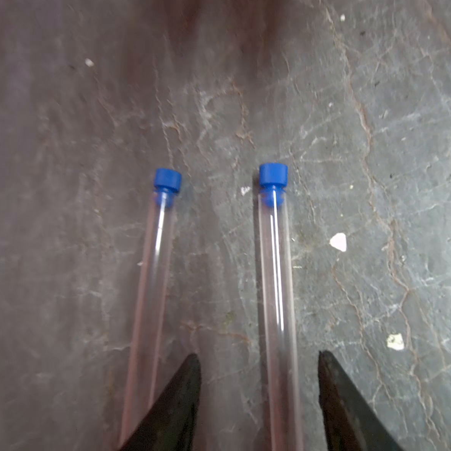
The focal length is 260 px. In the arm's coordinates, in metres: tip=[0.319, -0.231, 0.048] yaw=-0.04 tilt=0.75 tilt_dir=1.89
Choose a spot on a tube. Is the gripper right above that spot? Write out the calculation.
Tube: pixel (283, 389)
Going straight down, the gripper lands at: (284, 343)
Offset right in the picture: about 0.000 m
Offset up in the picture: about -0.020 m
Picture right, in the arm's axes = (cos(yaw), sin(yaw)) = (cos(-0.04), sin(-0.04)) = (0.999, -0.040)
Picture up, in the arm's axes = (-sin(yaw), cos(yaw)) = (0.040, 0.999)
Move = offset right * picture right + offset up * picture up = 0.000 * (0.999, -0.040) + (-0.020) * (0.040, 0.999) = (-0.001, -0.020) m
Goal = tip + move = (0.319, -0.231) + (-0.001, -0.020) = (0.318, -0.251) m
Length of the move = sqrt((-0.001)^2 + (-0.020)^2) = 0.02002 m
Lined up (within 0.02 m)? 0.02002 >= 0.02, so no
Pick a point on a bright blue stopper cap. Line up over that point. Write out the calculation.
Bright blue stopper cap: pixel (273, 171)
Going straight down, the gripper lands at: (284, 343)
Offset right in the picture: about 0.000 m
Offset up in the picture: about 0.080 m
Picture right, in the arm's axes = (cos(yaw), sin(yaw)) = (cos(-0.04), sin(-0.04)) = (0.999, -0.040)
Picture up, in the arm's axes = (-sin(yaw), cos(yaw)) = (0.040, 0.999)
Move = offset right * picture right + offset up * picture up = 0.000 * (0.999, -0.040) + 0.080 * (0.040, 0.999) = (0.003, 0.080) m
Goal = tip + move = (0.319, -0.231) + (0.003, 0.080) = (0.322, -0.151) m
Length of the move = sqrt(0.003^2 + 0.080^2) = 0.080 m
Lined up before moving (within 0.02 m)? 0.080 >= 0.02, so no
